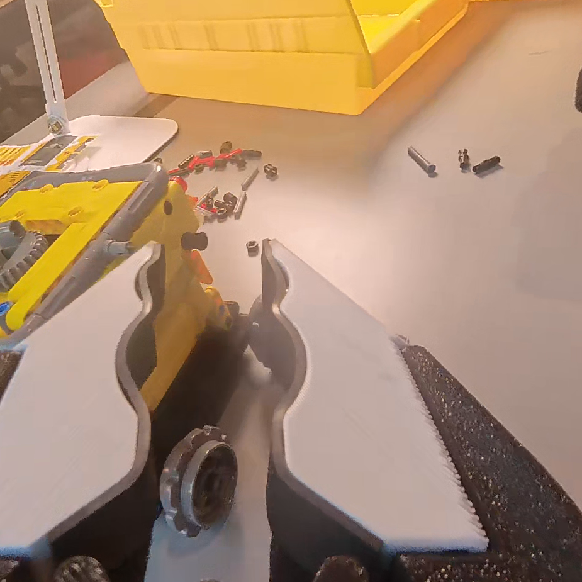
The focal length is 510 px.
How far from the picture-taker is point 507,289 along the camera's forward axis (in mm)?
258

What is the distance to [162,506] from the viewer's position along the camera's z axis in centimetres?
19.3

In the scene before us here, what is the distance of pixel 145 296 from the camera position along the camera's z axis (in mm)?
110

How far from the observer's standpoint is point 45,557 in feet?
0.192

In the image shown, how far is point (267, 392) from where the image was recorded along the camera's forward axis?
23.8 centimetres

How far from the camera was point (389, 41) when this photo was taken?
371 millimetres

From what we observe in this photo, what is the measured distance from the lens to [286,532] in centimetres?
7.6

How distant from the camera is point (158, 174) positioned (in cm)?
18.0

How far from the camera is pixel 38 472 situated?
6.7cm
